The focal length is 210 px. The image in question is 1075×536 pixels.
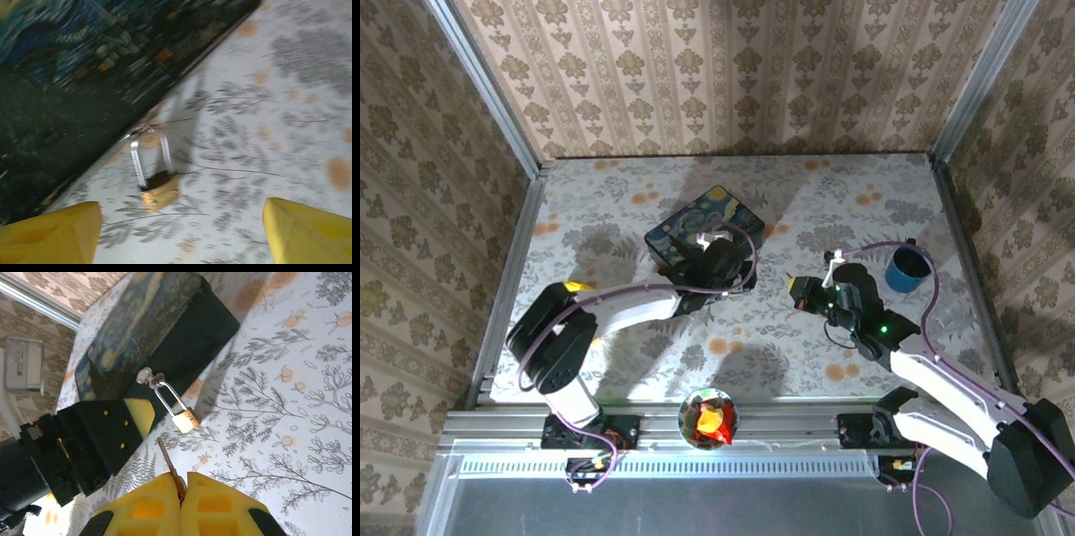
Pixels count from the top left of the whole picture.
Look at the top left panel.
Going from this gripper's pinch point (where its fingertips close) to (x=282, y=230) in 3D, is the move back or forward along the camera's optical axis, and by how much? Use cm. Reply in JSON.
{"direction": "back", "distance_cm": 1.7}

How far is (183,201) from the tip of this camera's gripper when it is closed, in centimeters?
8.8

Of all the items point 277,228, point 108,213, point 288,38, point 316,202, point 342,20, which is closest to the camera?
point 277,228

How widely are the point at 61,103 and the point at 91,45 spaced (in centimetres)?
3.0

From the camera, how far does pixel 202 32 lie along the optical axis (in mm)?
117

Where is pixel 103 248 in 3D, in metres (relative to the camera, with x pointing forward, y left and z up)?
(0.153, 0.054, -0.084)

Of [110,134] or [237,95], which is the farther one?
[237,95]

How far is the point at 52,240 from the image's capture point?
0.205ft

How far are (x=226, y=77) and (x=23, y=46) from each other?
179 mm

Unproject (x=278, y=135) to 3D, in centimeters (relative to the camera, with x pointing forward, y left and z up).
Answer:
(22.7, -10.6, -0.3)

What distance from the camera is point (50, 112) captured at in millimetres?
84

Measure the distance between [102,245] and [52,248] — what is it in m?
0.105

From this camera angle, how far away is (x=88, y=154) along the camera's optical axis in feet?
0.281

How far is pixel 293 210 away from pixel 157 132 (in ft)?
0.418

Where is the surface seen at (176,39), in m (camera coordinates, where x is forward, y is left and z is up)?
(0.111, 0.001, 0.048)

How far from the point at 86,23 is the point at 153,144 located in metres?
0.106

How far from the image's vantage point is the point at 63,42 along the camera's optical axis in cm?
9.3

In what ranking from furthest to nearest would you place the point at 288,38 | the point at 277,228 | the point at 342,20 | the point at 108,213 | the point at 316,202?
the point at 342,20 > the point at 288,38 > the point at 316,202 > the point at 108,213 > the point at 277,228

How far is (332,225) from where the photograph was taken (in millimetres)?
71

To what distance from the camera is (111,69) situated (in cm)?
9.6

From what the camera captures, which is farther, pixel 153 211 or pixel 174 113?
pixel 174 113

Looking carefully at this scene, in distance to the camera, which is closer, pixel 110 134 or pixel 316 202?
pixel 110 134

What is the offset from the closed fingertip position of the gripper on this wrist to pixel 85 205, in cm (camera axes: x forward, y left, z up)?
(-0.9, 3.9, 0.5)

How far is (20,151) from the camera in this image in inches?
3.06

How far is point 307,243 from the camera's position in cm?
6.3

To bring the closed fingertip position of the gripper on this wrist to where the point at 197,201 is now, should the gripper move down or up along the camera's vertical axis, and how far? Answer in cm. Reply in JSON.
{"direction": "down", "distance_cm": 2.5}

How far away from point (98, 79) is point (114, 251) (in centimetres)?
12.6
